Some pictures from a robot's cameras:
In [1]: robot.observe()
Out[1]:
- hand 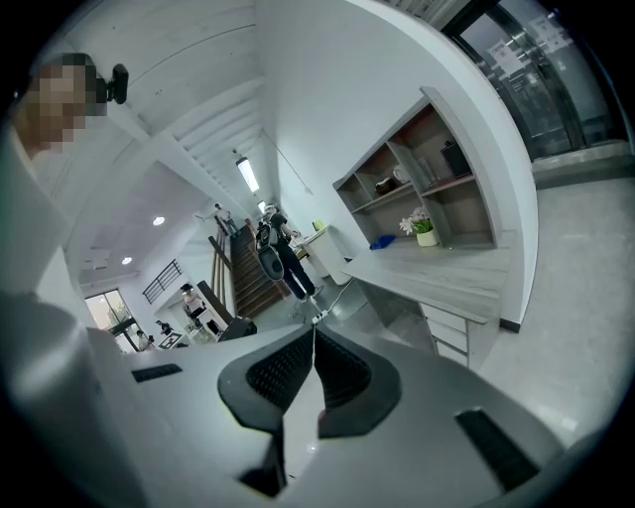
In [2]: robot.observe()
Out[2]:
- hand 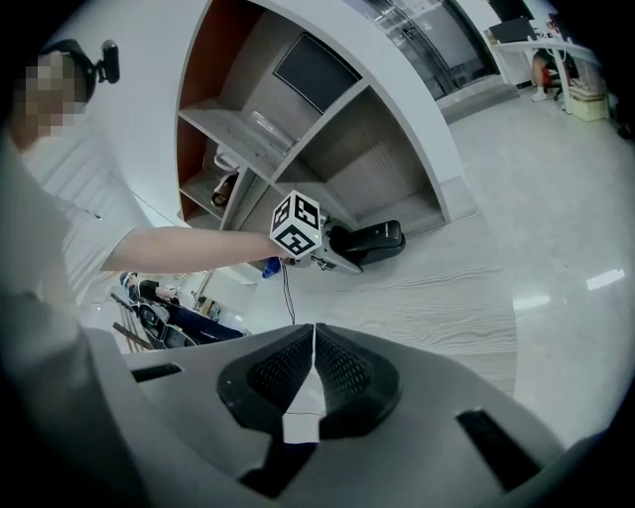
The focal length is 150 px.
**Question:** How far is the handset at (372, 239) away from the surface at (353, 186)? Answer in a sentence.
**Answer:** My estimate is 8.1 inches.

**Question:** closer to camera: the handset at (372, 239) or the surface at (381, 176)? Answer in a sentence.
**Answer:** The handset at (372, 239) is the nearer one.

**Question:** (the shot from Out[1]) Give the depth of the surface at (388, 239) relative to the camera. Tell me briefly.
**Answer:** 41.0 inches.

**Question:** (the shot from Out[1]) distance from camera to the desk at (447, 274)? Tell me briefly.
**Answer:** 17.8 inches from the camera.

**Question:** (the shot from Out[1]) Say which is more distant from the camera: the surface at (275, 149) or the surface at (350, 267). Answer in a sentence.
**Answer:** The surface at (275, 149) is further away.

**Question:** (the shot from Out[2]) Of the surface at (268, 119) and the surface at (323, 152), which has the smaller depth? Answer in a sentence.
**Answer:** The nearer one is the surface at (268, 119).

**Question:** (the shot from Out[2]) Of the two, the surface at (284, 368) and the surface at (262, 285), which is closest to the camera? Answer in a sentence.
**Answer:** The surface at (284, 368) is closer to the camera.

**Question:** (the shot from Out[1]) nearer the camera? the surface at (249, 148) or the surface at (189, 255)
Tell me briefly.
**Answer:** the surface at (249, 148)

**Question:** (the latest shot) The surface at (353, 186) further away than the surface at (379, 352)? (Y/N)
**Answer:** Y

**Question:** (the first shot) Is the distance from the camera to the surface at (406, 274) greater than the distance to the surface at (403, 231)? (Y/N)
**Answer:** N

